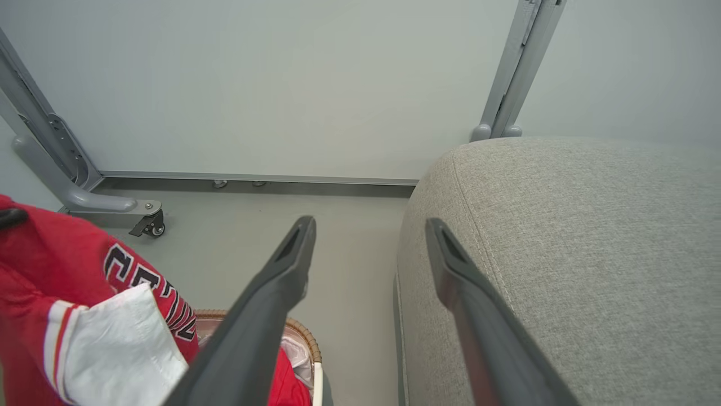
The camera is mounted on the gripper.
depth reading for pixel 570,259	20.2 cm.
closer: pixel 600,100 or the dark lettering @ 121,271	The dark lettering @ 121,271.
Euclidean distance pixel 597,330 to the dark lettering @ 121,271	35.0 cm.
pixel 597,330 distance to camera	16.4 cm.
